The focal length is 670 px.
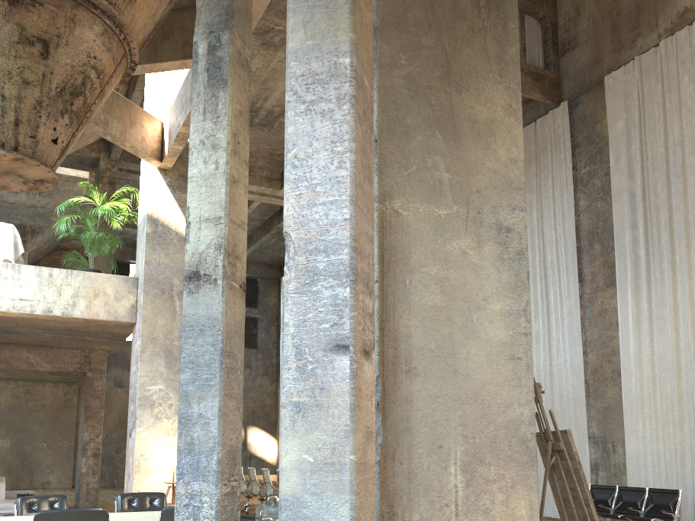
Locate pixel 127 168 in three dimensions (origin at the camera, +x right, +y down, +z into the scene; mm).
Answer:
(-5874, -2421, 18254)

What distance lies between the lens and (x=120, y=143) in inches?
382

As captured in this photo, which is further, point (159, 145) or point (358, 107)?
point (159, 145)

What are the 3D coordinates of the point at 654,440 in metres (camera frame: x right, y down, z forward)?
(5.28, 3.08, 11.32)

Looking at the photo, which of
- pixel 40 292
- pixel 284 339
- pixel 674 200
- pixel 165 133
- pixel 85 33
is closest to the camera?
pixel 284 339

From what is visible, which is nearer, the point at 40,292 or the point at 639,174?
the point at 40,292

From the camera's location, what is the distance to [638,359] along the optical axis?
1196cm

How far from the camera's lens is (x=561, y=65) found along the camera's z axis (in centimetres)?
1527

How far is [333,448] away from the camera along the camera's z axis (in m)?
2.58

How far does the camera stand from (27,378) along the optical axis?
23.0m

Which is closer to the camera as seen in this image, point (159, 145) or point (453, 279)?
point (453, 279)

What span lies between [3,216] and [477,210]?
41.3 feet

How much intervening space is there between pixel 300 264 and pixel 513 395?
5.93 feet

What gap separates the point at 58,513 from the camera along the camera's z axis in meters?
5.49

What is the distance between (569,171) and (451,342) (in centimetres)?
1145

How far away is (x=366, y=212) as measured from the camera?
3010mm

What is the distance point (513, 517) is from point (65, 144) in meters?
4.59

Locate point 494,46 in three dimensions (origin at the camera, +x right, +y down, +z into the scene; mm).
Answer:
(949, -1364, 4554)

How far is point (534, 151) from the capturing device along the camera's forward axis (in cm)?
1538

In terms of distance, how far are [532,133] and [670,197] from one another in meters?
4.18

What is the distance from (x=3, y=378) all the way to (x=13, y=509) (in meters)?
11.7

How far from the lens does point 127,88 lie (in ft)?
50.5

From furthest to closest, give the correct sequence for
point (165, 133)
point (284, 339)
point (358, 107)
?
1. point (165, 133)
2. point (358, 107)
3. point (284, 339)
